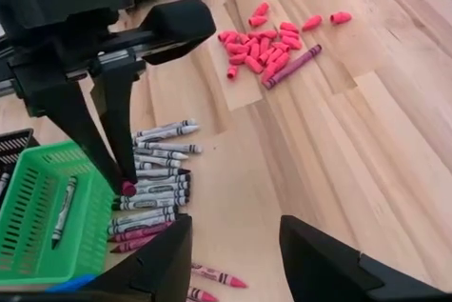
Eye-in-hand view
measured fingertip distance to the maroon crayon at <295, 65>: 30 cm
the grey crayon at <168, 210> side relative to gripper (left/right): Left
left-right and up-down from the gripper axis to the green basket at <23, 262>: 21 cm to the left, then 15 cm down
